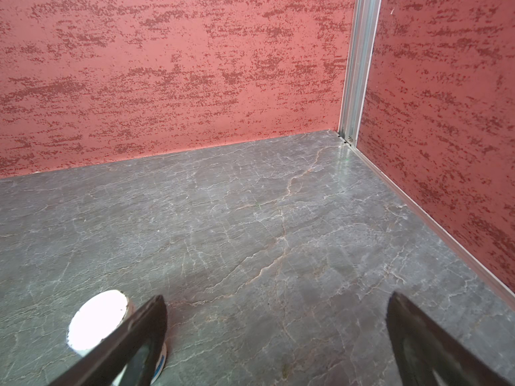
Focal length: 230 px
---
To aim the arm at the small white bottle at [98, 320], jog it 10 cm left and 4 cm down.
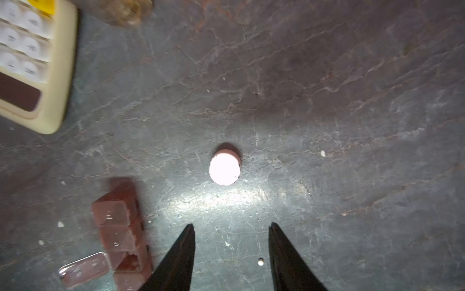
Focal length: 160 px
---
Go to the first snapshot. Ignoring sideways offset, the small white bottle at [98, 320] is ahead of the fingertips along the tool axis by 2 cm.
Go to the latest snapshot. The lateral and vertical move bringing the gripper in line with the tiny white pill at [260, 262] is 4 cm right and 11 cm down.
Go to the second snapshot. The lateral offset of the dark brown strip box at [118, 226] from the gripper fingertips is 12 cm left.
